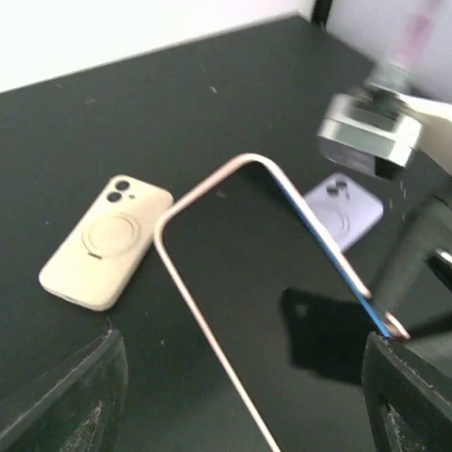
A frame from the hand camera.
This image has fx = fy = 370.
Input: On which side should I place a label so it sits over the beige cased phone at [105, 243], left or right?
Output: left
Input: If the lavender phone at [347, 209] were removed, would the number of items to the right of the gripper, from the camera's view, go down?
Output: yes
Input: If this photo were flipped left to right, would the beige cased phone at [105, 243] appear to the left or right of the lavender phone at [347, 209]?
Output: right
